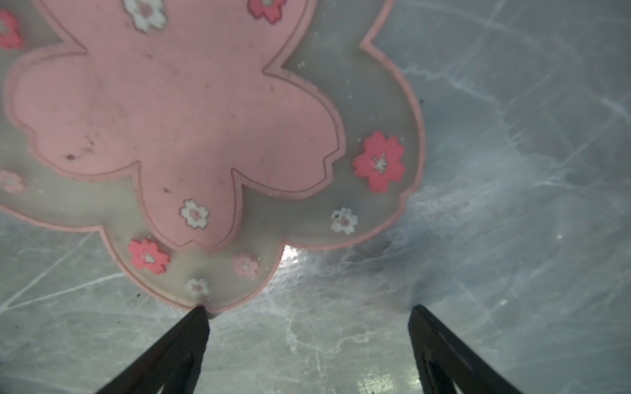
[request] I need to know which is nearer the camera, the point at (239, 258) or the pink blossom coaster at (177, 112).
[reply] Pretty sure it's the pink blossom coaster at (177, 112).
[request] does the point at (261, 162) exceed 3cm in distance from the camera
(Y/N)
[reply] Y
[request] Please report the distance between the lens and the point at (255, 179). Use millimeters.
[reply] 77mm or so.
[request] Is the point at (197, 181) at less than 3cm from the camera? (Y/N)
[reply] N
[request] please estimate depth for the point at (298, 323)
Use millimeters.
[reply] The depth is 102mm.
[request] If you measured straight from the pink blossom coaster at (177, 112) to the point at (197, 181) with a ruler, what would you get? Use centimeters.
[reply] That's roughly 2.1cm.
